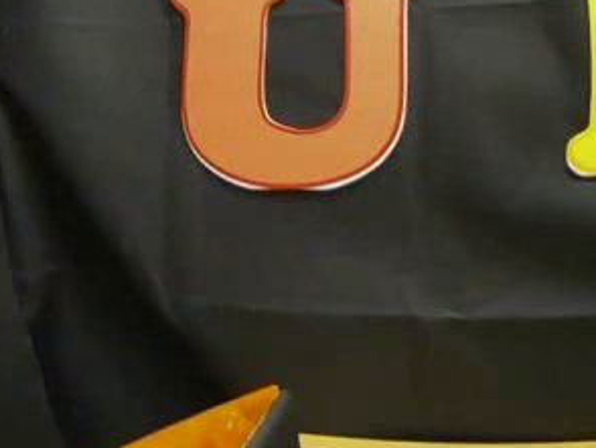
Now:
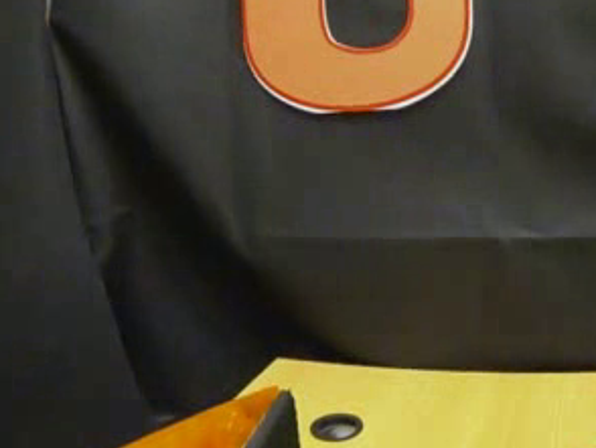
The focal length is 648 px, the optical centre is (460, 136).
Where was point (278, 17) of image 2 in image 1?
[217, 91]
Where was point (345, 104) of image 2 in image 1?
[278, 181]
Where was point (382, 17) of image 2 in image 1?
[318, 98]
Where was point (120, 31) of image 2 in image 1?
[62, 91]
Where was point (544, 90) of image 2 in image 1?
[471, 177]
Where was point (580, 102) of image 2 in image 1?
[506, 190]
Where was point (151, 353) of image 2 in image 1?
[75, 410]
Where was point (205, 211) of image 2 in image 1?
[134, 276]
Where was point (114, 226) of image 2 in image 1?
[43, 283]
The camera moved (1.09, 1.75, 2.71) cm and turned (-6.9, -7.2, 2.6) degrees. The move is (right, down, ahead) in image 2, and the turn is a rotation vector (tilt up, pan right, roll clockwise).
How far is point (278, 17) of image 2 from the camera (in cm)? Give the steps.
Same point in image 1: (217, 91)
Lens distortion: too large to triangulate
Depth: about 73.8 cm
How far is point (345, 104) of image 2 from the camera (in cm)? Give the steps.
Same point in image 1: (278, 181)
Lens distortion: too large to triangulate
Depth: about 72.5 cm
